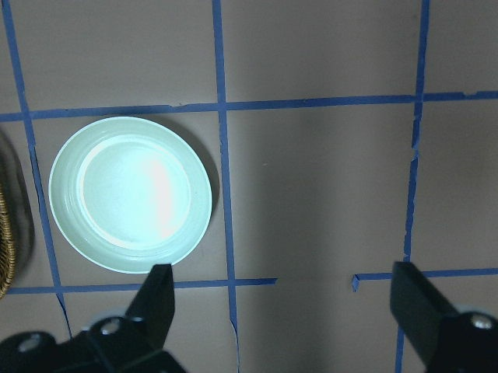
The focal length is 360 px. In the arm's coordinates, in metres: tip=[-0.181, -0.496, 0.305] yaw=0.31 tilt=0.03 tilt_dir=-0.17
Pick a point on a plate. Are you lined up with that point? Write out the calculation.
Plate: at (130, 198)
Going straight down, the gripper lands at: (262, 161)
Offset right in the image ~ -0.171 m
Offset up in the image ~ -0.044 m
Image right, in the arm's axes = (cos(yaw), sin(yaw)) = (cos(0.31), sin(0.31)) = (0.952, 0.305)
Image up, in the arm's axes = (-sin(yaw), cos(yaw)) = (-0.305, 0.952)
Move = offset right * image right + offset up * image up = -0.171 * (0.952, 0.305) + (-0.044) * (-0.305, 0.952) = (-0.149, -0.094) m
New position = tip + move = (-0.181, -0.496) + (-0.149, -0.094) = (-0.330, -0.590) m
Length of the move = sqrt((-0.149)**2 + (-0.094)**2) = 0.176 m
Lined up (within 0.02 m)? 0.176 >= 0.02, so no
